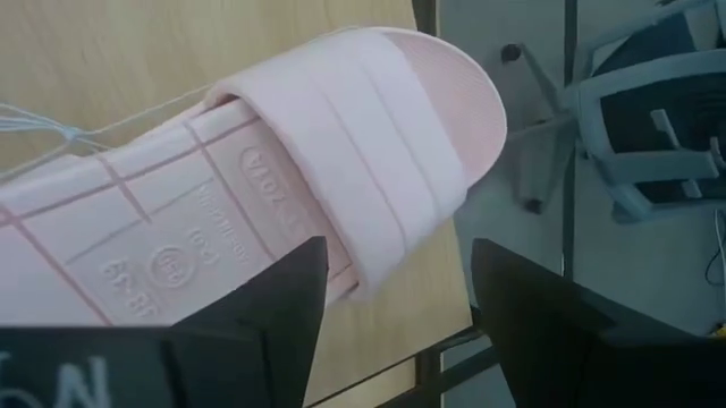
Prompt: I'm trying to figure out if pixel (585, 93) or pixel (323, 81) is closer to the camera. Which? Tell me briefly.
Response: Looks like pixel (323, 81).

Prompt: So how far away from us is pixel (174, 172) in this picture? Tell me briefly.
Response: Around 119 mm.

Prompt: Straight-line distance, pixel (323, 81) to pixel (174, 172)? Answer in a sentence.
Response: I'd say 60 mm.

